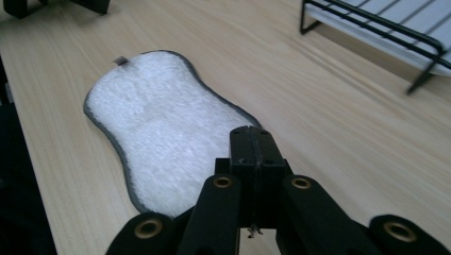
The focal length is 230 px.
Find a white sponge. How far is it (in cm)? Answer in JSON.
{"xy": [166, 121], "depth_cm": 17.1}
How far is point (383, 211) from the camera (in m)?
0.134
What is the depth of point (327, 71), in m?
0.195
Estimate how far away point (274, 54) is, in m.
0.215
